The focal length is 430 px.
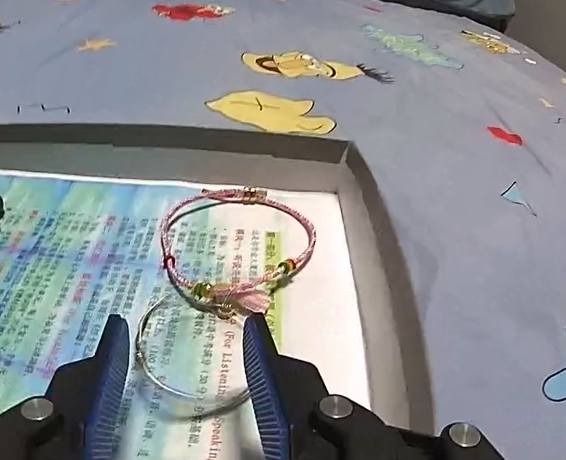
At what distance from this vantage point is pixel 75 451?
2.65 inches

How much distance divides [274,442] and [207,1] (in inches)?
29.21

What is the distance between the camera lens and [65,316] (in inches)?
6.26

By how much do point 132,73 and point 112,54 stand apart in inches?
2.71

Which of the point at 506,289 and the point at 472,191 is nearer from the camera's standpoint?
the point at 506,289

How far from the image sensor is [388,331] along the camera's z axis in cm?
15.6

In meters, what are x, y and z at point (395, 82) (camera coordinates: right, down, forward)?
(0.126, -0.153, 0.433)

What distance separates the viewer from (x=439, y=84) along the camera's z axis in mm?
459

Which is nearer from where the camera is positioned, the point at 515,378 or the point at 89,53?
the point at 515,378

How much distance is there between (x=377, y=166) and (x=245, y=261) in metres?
0.131

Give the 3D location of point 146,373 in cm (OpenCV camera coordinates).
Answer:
(-4.8, 5.3, 14.7)

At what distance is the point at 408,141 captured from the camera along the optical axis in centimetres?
32.5

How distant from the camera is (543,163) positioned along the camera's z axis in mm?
340

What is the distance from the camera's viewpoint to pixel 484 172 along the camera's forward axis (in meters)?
0.306

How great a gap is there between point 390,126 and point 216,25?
0.325 metres

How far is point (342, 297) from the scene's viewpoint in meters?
0.189

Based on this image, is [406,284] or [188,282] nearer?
[406,284]
